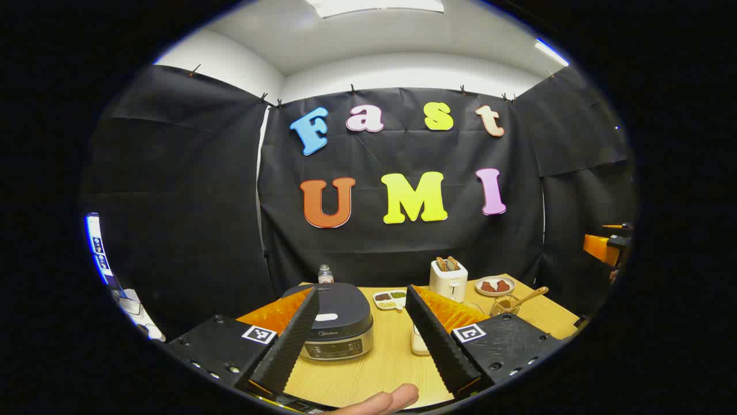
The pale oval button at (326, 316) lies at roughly 0.294 meters from the camera.
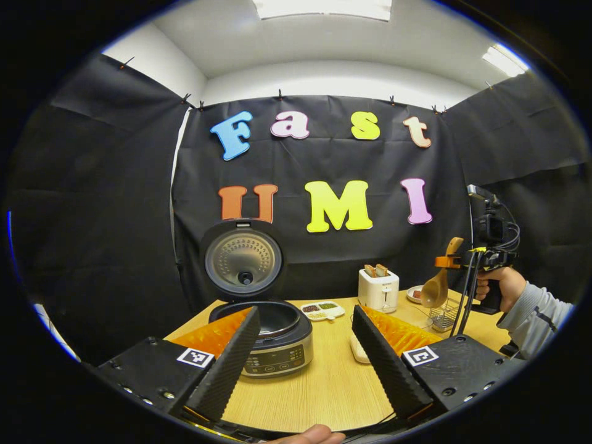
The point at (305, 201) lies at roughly 0.949 meters from the camera.
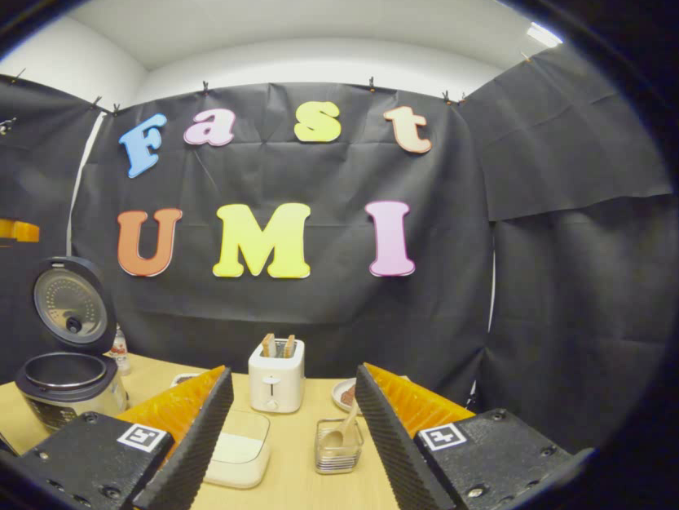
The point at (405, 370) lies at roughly 0.909 meters from the camera.
